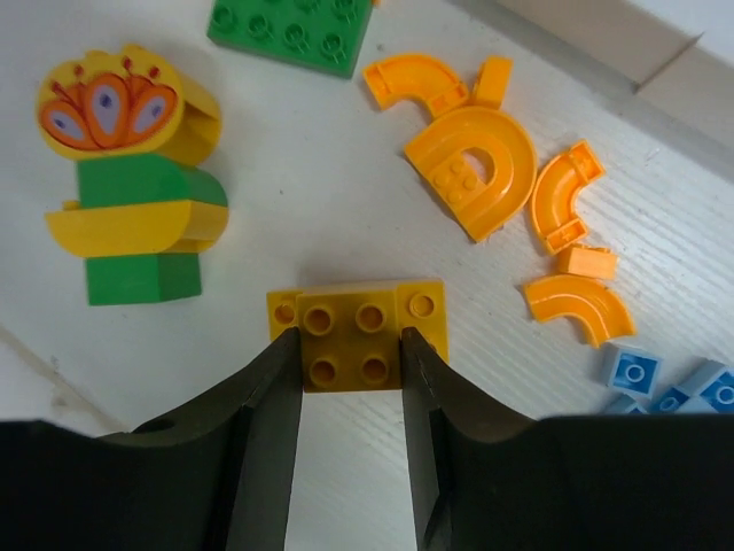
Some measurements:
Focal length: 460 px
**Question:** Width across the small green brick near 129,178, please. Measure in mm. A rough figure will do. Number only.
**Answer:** 18

